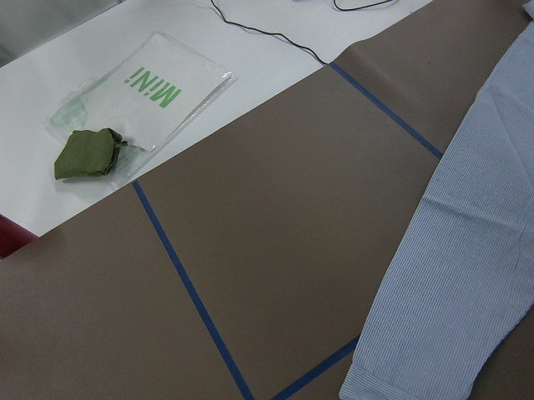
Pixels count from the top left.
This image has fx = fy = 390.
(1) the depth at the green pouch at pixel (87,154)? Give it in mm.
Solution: 793 mm
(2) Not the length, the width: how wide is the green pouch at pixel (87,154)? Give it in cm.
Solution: 12.7 cm
